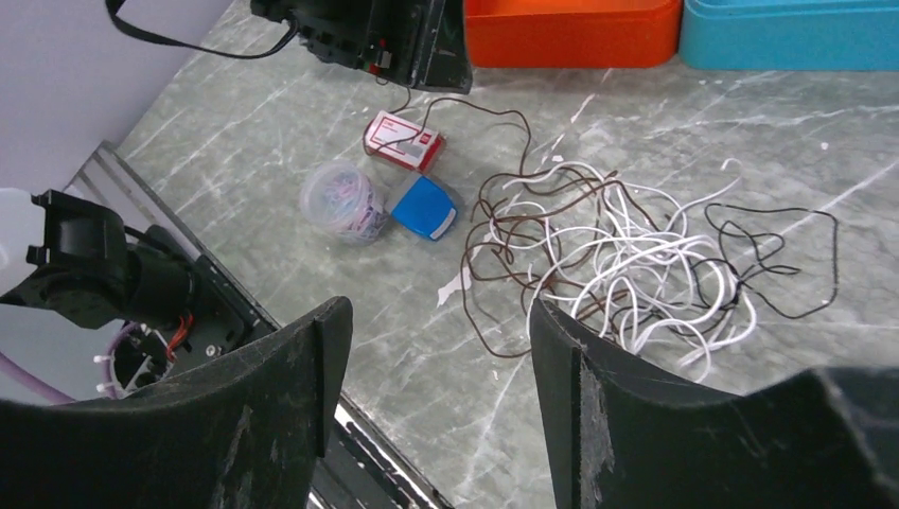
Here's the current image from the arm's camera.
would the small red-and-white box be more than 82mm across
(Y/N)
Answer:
N
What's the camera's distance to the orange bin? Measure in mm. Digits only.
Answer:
356
